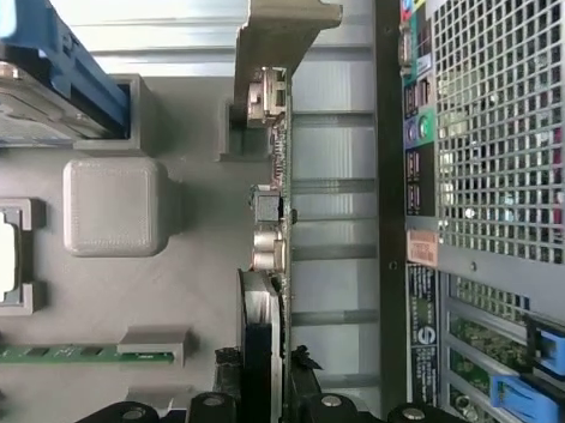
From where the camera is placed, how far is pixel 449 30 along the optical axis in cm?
22.2

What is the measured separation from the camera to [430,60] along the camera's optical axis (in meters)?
0.24

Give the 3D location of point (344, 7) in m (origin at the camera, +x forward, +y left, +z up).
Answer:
(0.290, -0.037, 0.123)

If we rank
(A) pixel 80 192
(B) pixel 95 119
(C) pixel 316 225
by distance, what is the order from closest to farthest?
(A) pixel 80 192 < (B) pixel 95 119 < (C) pixel 316 225

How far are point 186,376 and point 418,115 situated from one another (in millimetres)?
198

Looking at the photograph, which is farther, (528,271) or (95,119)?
(95,119)

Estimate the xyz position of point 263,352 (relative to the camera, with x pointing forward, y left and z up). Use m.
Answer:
(0.134, 0.006, -0.040)

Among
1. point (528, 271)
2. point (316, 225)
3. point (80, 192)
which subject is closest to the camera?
point (80, 192)

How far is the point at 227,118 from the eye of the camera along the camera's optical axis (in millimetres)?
237

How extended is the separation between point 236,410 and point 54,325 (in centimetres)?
20.7

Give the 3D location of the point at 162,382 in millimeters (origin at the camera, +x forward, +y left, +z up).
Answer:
(272, 71, -102)

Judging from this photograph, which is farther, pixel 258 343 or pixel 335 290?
pixel 335 290

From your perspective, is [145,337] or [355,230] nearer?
[145,337]

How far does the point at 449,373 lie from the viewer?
10.65 inches

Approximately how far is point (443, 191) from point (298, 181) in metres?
0.09

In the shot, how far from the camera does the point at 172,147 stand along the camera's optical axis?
274 millimetres

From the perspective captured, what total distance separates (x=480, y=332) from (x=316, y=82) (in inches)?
6.50

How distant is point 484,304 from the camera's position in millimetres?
214

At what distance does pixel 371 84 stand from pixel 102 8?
0.548 ft

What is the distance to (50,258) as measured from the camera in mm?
265

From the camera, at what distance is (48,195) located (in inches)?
10.40

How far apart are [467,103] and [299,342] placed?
0.17 m

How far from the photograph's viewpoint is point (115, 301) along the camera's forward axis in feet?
0.89
